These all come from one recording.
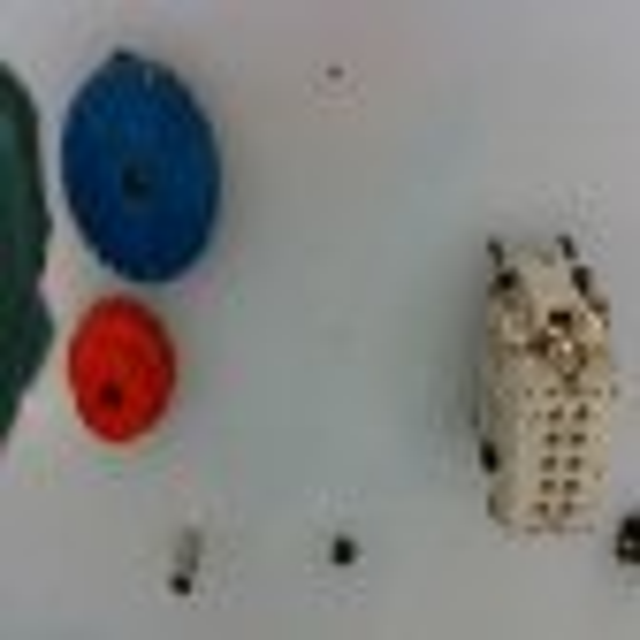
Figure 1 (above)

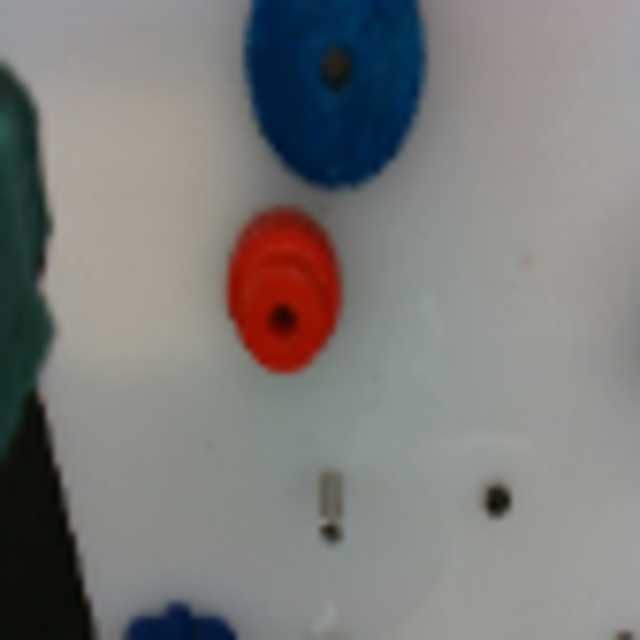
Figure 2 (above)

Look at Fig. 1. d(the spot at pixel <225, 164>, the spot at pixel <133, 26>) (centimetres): 7.1
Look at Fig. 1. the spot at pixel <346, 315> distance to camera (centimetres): 25.6
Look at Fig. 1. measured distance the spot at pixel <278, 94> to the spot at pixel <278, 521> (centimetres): 21.0
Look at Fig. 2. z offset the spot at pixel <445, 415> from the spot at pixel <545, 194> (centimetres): 4.7
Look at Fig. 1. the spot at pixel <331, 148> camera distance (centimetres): 23.3
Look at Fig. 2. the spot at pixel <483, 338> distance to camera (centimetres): 32.9
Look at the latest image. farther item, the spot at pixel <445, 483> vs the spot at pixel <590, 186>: spot at pixel <445, 483>
